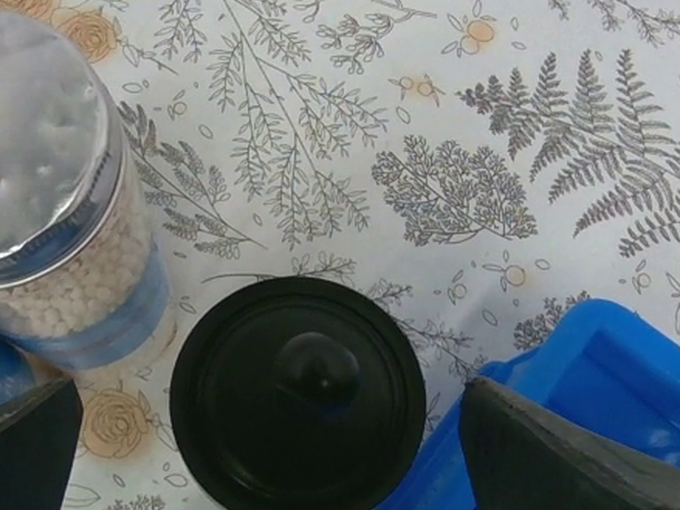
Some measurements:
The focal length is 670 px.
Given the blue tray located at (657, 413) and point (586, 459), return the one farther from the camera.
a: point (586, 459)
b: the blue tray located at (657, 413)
b

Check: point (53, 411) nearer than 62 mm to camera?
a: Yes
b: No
b

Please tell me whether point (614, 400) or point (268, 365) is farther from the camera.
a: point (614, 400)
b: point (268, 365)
a

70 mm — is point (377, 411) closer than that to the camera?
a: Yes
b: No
b

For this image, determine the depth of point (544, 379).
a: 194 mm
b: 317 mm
a

